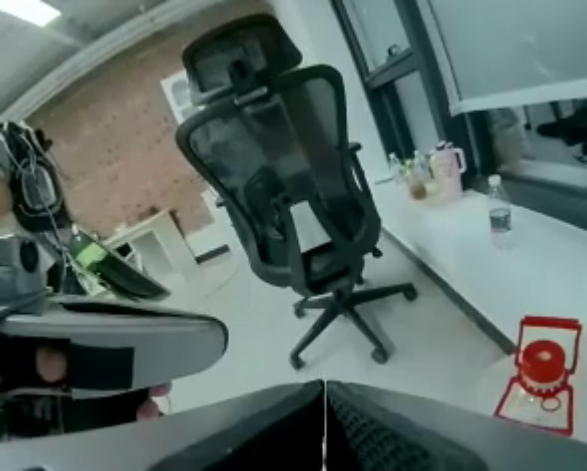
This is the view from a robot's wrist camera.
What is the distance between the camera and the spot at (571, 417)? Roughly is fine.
26 centimeters
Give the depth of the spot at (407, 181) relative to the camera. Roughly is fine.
145 centimeters
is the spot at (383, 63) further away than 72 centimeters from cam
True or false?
true
